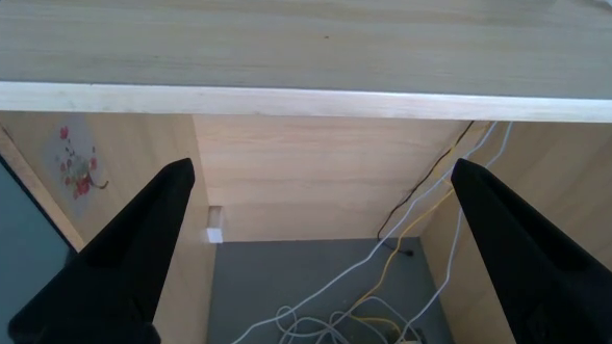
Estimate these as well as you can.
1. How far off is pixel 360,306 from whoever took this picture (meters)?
1.054 meters
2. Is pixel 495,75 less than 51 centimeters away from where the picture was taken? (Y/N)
Y
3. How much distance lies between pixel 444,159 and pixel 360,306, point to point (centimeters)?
51.5 centimeters
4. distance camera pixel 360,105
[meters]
0.200 meters
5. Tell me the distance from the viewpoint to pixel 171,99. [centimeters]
18.5 centimeters
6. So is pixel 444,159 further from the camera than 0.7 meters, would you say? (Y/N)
Y
